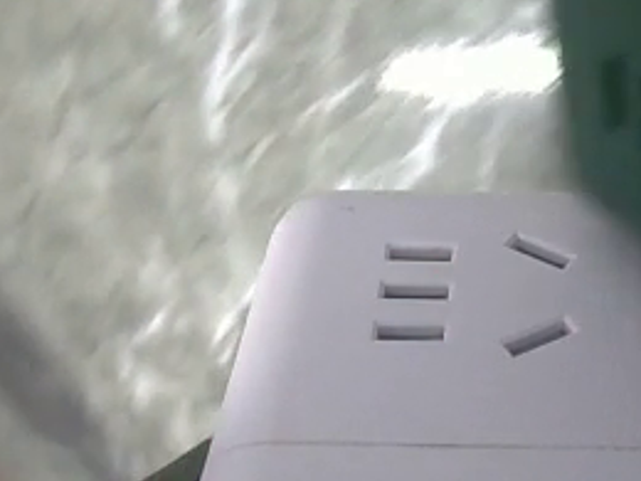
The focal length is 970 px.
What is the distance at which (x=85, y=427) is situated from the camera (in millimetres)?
320

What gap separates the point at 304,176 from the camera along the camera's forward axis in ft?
0.667

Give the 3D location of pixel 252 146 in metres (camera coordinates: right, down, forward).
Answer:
(-0.013, -0.019, 0.207)

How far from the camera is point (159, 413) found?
0.948ft

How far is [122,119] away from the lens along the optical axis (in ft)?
0.741

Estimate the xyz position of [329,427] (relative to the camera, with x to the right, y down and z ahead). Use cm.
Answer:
(0.1, 1.9, 9.8)

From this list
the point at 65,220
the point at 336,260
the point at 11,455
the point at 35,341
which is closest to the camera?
the point at 336,260

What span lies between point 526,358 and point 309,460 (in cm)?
2.5

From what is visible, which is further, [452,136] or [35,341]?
[35,341]

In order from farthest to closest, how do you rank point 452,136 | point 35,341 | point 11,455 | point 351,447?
point 11,455, point 35,341, point 452,136, point 351,447

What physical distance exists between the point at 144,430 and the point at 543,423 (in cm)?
22.1

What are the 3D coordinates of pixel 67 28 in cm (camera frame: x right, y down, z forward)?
(-5.1, -4.4, 21.9)

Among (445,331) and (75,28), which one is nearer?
(445,331)

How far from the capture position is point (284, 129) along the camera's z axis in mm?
199

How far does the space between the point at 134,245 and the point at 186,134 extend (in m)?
0.044

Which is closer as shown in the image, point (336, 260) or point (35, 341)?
point (336, 260)

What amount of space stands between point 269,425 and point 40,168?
16.9 cm

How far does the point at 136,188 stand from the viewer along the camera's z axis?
23.6 cm

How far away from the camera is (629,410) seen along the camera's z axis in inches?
3.68

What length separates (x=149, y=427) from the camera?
297mm

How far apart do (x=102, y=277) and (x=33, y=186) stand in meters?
0.028

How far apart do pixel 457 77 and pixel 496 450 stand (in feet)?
0.299

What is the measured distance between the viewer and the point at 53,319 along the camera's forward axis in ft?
0.954
